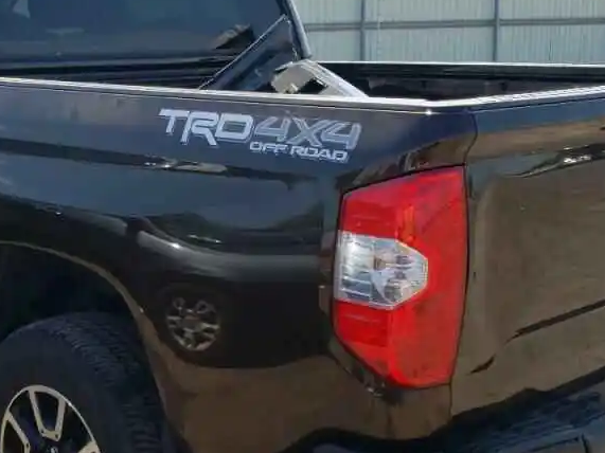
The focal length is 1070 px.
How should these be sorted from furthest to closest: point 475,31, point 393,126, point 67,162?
1. point 475,31
2. point 67,162
3. point 393,126

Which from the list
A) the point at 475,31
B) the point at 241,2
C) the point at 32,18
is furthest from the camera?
the point at 475,31

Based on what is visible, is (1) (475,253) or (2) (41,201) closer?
(1) (475,253)

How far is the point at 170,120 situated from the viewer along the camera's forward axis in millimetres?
2467

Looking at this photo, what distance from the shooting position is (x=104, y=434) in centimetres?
260

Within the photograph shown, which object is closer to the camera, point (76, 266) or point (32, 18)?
point (76, 266)

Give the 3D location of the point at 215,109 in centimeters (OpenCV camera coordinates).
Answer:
(-20, -26, 240)

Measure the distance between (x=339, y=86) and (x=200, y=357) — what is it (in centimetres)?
114

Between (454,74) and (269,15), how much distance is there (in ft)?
2.53

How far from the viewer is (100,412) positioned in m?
2.60

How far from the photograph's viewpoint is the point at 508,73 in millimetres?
3963

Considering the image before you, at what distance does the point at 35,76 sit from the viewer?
346 centimetres

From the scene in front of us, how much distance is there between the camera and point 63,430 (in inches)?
110

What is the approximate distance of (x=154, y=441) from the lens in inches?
101

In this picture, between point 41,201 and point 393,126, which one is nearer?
point 393,126

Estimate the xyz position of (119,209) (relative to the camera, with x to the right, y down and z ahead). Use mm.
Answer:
(-435, -42, 2517)

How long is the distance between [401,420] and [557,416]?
1.42ft

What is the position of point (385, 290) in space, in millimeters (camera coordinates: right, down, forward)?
(159, 125, 2126)

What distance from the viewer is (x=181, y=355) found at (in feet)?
7.97

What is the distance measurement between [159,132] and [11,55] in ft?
3.84

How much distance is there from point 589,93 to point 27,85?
1440mm

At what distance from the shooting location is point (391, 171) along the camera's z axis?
2098 mm

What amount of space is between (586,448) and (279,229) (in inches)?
31.7
